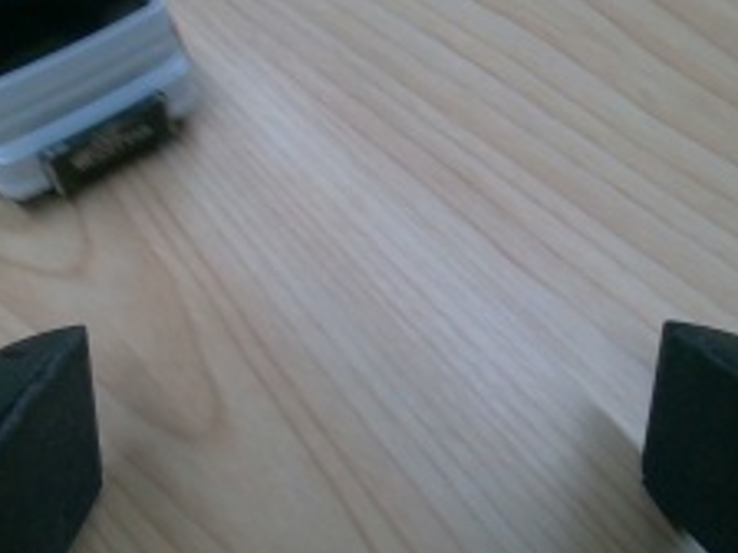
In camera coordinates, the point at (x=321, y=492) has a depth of 10.1 cm.
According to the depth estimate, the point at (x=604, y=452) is 10.7 cm from the camera.
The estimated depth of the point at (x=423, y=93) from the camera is 14.2 cm.
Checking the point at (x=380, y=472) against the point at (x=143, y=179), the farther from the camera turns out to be the point at (x=143, y=179).
